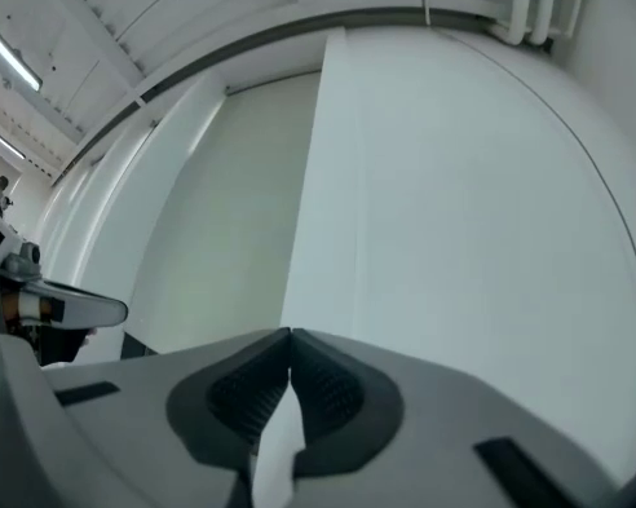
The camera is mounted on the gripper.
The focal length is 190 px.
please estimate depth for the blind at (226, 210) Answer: 65.7 cm.
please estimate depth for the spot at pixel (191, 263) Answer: 61.5 cm.
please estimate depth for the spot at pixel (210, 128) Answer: 88.5 cm.
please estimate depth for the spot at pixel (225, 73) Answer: 91.2 cm.
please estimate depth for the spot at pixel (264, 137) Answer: 75.2 cm.
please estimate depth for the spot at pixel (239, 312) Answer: 53.2 cm.
